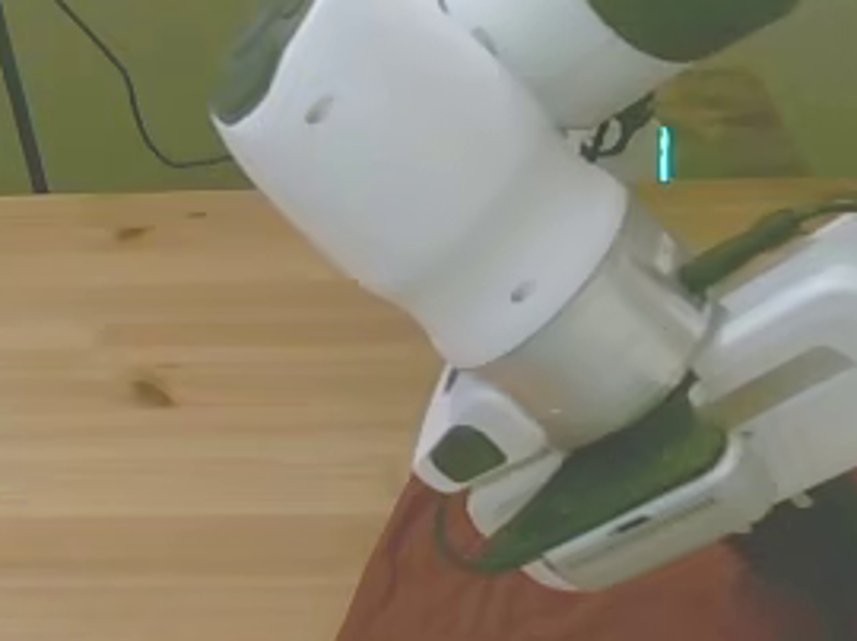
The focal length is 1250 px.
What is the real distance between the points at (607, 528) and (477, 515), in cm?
5.1
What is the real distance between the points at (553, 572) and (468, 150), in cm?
21.0
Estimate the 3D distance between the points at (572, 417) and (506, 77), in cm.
11.5
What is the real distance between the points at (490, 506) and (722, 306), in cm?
12.4
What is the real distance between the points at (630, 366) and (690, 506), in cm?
9.0
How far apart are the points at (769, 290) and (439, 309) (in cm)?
11.0
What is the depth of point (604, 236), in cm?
40.5
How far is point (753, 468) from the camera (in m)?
0.452
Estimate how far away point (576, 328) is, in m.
0.403
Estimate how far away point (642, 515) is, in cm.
48.1
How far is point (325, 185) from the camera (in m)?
0.387
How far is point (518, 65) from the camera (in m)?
0.435
